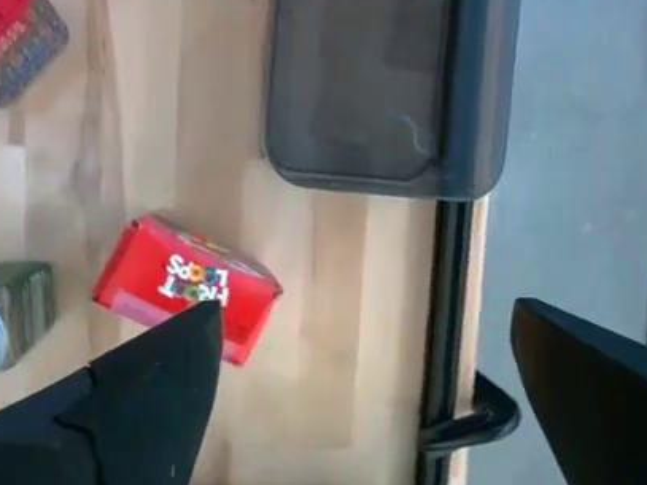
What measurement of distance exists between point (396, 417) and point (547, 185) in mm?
1156

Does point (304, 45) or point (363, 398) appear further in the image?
point (363, 398)

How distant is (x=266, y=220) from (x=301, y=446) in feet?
0.54

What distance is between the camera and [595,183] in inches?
55.24

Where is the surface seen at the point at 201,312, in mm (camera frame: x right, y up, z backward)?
(-23, -13, -99)

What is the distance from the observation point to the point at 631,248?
1452 mm

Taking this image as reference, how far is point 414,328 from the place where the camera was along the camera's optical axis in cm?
38.5

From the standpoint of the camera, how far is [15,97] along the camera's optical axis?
1.011 ft

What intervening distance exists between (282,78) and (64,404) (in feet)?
1.01

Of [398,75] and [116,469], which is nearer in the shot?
[116,469]

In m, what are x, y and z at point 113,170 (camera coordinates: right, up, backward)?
(-0.132, 0.045, -0.327)

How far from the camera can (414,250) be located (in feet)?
1.24

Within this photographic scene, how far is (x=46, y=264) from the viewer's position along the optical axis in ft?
1.04

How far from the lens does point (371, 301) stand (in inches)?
14.77

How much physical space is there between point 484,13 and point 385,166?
115 millimetres

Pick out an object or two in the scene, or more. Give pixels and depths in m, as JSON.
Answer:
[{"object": "box", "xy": [186, 291], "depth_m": 0.221}]

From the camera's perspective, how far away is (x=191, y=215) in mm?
341

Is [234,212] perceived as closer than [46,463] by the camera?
No
